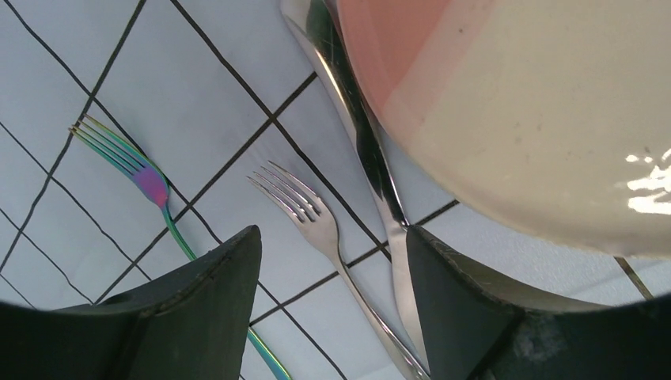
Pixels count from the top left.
What's the distance to the surface at (73,245) from the camera position? Reply in plain English. Answer: About 25.7 cm.
How far apart, point to point, are the surface at (406,189) and the surface at (73,245)? Reply in plain English. Answer: Just about 25.8 cm.
Next, the distance between the surface at (272,145) and the surface at (530,20). Reply in plain English. Answer: Just about 11.7 cm.
